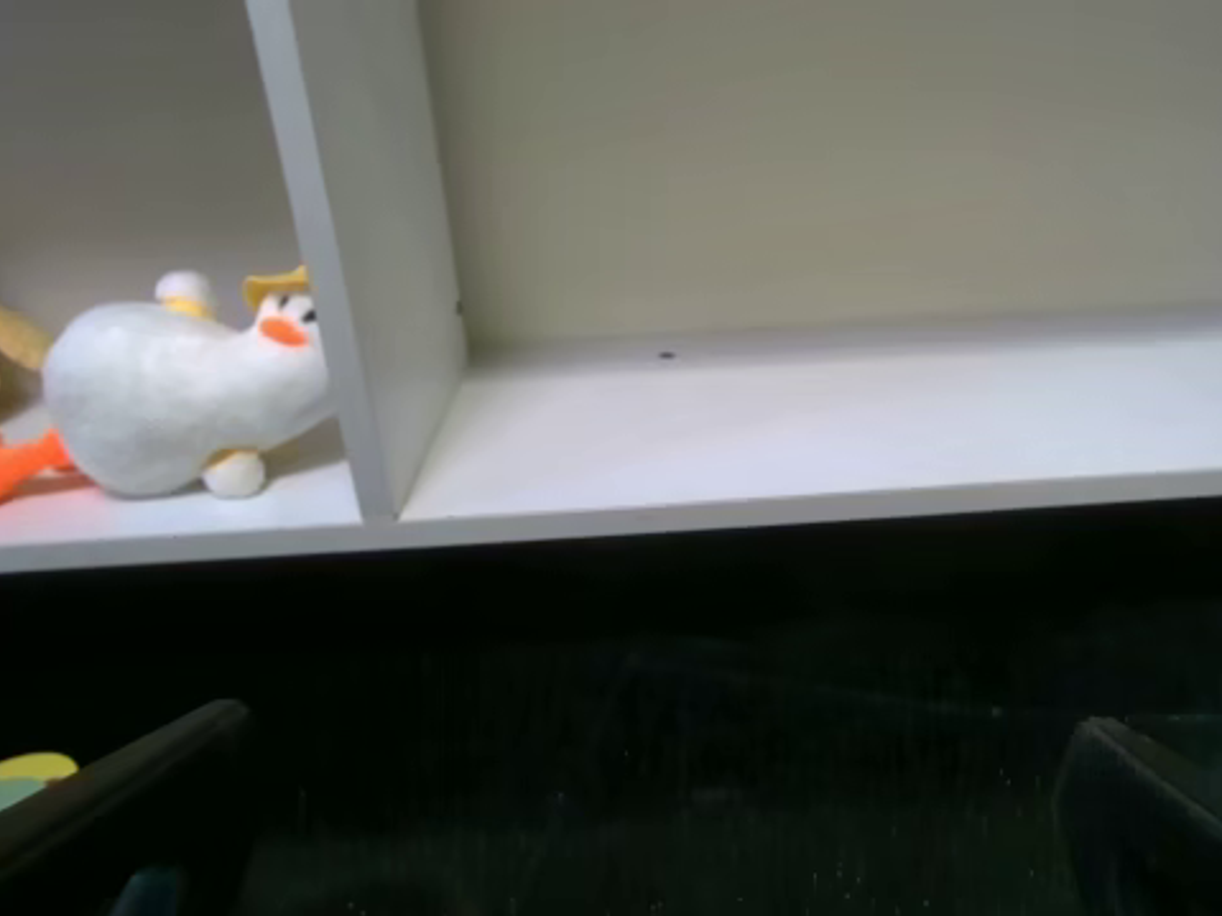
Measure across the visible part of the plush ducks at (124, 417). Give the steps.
Physical span ≈ 7.6 cm
Edge pixels: (117, 304), (129, 495)
Span in the image = sqrt((129 - 117)^2 + (495 - 304)^2) = 191 px
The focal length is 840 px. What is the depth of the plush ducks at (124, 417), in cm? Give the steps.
Distance from the camera = focal length * physical span / span in the image = 840 * 7.6 / 191 = 33.4 cm
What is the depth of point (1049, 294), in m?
0.487
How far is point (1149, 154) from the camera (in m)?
0.452
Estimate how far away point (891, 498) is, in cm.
32.3
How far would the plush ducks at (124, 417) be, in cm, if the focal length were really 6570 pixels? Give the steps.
Distance from the camera = focal length * physical span / span in the image = 6570 * 7.6 / 191 = 261.4 cm
